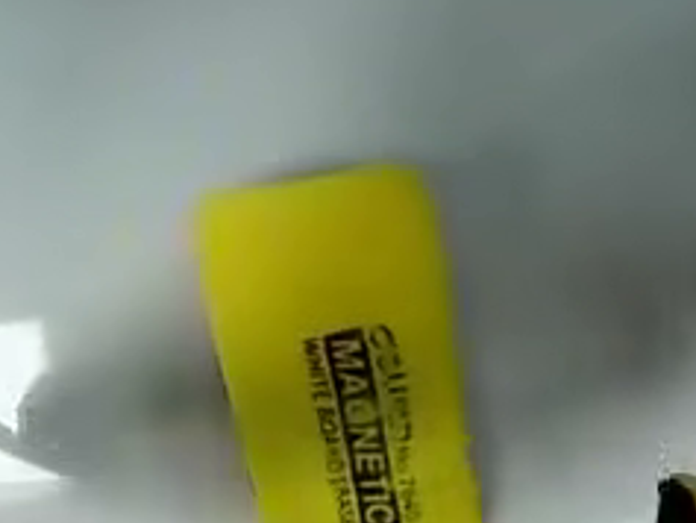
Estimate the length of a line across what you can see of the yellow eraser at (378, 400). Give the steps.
Physical size ≈ 4.8 cm
Opposite edges: (239, 433), (459, 382)
Size in pixels = √((459 − 239)² + (433 − 382)²) = 226 px
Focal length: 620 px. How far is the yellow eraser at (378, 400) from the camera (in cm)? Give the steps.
Distance from the camera = focal length × physical size ÷ size in pixels = 620 × 4.8 ÷ 226 = 13.2 cm
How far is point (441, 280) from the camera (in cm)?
12.9
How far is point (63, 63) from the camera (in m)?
0.14
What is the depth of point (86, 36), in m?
0.14
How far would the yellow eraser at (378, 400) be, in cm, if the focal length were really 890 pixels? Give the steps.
Distance from the camera = focal length × physical size ÷ size in pixels = 890 × 4.8 ÷ 226 = 18.9 cm
